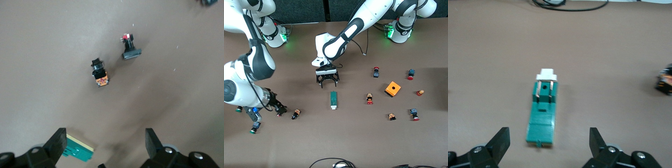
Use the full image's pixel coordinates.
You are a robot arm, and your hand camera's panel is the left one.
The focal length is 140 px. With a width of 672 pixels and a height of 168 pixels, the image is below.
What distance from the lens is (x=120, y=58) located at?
39.3 centimetres

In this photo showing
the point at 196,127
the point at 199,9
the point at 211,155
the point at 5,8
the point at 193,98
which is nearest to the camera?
the point at 5,8

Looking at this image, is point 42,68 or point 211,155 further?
point 211,155

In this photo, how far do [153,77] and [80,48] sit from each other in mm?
233

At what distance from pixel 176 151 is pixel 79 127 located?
1.309 ft

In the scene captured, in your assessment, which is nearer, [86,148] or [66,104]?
[66,104]

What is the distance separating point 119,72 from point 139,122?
7.51 inches

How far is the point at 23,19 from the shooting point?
0.350 metres

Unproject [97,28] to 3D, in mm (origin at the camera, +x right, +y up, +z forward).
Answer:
(-42, 152, 364)

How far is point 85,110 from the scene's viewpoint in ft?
1.443

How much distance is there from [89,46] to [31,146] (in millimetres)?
404

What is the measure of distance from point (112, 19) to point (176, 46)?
19.9 centimetres

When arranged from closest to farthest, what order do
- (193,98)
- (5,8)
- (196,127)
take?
(5,8) → (193,98) → (196,127)

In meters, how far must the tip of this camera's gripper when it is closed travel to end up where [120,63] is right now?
0.265

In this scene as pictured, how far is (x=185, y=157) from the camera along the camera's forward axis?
0.103 m

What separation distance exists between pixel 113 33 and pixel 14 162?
0.343 meters

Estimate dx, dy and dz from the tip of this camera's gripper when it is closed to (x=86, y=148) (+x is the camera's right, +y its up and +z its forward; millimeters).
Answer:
(-80, -164, 304)

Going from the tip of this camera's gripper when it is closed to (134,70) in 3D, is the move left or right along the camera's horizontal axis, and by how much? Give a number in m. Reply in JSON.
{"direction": "right", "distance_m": 0.075}

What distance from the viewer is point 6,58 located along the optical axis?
1.241 feet

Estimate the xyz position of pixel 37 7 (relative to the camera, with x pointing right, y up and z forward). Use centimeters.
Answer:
(-19.3, 19.7, 34.2)

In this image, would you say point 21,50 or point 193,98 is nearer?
point 21,50

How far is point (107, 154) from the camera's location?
0.502m

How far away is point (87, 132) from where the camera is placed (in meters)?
0.467

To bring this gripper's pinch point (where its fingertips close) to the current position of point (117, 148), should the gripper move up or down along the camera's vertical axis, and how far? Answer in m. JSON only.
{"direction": "down", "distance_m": 0.174}

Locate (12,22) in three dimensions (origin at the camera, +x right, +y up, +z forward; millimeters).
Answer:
(-262, 161, 351)

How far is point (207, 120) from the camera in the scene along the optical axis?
0.479 metres

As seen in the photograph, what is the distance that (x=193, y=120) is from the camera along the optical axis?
1.558 ft
